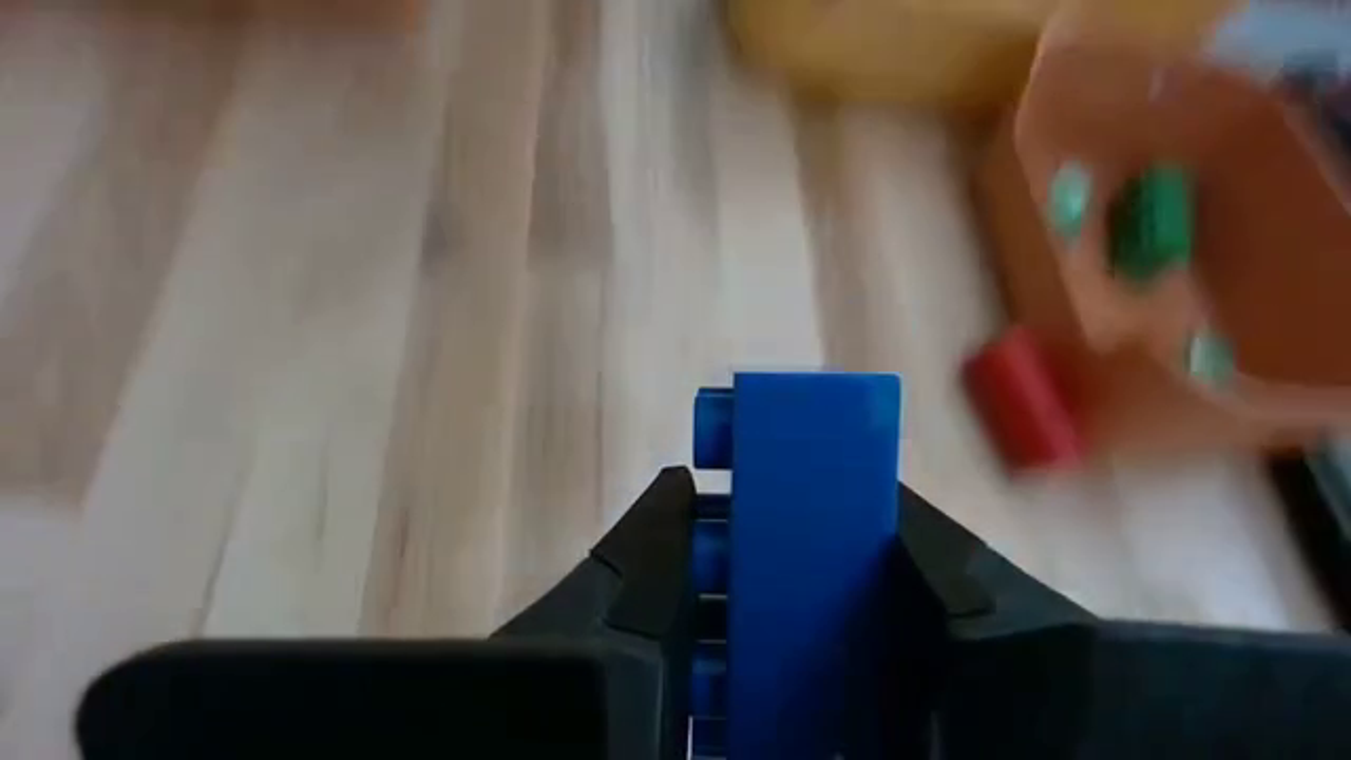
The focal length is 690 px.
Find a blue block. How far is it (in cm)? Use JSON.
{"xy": [813, 452], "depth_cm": 7.7}
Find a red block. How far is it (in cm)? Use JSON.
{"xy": [1005, 372], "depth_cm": 29.4}
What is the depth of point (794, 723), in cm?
7.7
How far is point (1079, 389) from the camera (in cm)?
29.0
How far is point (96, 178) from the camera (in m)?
0.264
